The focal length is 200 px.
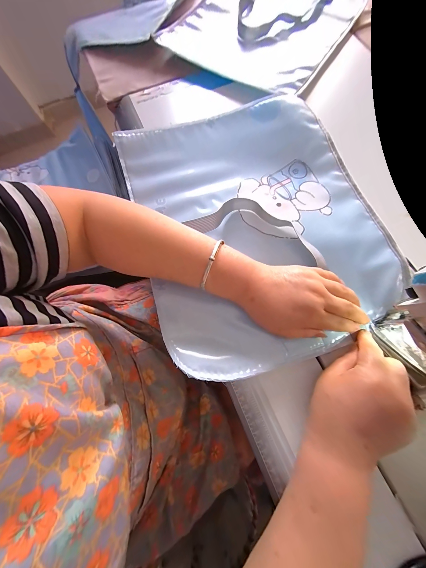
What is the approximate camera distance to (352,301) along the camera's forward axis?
0.23 m

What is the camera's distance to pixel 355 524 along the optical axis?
162 millimetres

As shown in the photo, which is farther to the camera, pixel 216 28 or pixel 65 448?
pixel 216 28

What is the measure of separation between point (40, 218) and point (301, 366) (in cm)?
32.6

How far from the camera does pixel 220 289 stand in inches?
9.14

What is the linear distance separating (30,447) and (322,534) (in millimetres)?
237

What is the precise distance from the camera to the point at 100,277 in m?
0.52

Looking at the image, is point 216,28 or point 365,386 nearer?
point 365,386

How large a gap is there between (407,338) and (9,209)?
0.44 meters

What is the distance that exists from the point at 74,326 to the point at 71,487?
128mm

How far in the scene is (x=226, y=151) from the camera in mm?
338

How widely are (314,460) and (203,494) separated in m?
0.25

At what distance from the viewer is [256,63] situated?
56.2 centimetres

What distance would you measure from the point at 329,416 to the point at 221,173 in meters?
0.36

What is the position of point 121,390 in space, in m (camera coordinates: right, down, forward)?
(-0.121, 0.141, 0.253)

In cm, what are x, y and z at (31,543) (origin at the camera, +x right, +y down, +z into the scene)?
(-11.1, 15.9, 11.3)

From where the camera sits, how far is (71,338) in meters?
0.19

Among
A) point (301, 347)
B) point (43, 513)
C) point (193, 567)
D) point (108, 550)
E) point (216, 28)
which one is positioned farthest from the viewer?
point (193, 567)

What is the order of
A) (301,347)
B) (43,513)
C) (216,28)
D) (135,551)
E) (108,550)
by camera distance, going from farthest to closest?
1. (216,28)
2. (135,551)
3. (301,347)
4. (108,550)
5. (43,513)

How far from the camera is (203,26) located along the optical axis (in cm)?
46.2

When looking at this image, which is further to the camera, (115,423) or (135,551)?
(135,551)

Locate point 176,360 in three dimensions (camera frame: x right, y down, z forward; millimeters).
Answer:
(-42, 87, 220)

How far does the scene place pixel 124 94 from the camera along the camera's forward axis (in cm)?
40.7
